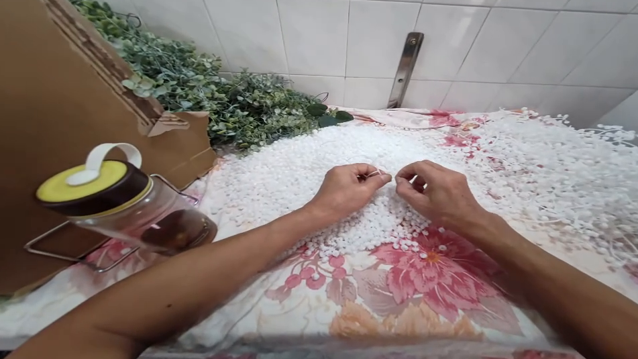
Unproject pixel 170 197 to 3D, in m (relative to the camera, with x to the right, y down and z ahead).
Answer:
(-0.160, 0.023, 0.267)

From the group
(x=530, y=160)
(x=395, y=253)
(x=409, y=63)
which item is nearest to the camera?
(x=395, y=253)

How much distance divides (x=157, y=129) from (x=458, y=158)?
0.529 metres

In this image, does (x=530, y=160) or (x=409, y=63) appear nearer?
(x=530, y=160)

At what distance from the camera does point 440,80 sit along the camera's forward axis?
1.666ft

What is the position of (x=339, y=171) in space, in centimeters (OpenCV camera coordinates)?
(2.9, -1.6, 29.2)

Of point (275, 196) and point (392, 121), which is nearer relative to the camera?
point (275, 196)

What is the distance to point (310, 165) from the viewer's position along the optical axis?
1.319 feet

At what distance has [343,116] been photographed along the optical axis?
0.492 meters

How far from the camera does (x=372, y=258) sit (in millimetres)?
312

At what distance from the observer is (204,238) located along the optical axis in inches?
13.09

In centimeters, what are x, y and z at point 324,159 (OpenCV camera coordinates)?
(1.2, -5.1, 40.7)

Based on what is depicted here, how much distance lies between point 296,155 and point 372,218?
0.672ft

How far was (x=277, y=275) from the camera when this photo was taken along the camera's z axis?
308mm

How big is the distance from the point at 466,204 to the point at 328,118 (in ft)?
1.253

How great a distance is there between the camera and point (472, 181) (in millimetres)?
392

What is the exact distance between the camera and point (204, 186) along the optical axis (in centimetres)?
42.8

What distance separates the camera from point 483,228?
0.807 feet

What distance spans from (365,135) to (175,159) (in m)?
0.349

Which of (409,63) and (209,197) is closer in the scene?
(209,197)

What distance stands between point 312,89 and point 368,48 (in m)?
0.194

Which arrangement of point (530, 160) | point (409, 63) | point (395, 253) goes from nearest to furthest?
point (395, 253) → point (530, 160) → point (409, 63)

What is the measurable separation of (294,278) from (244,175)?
0.758ft
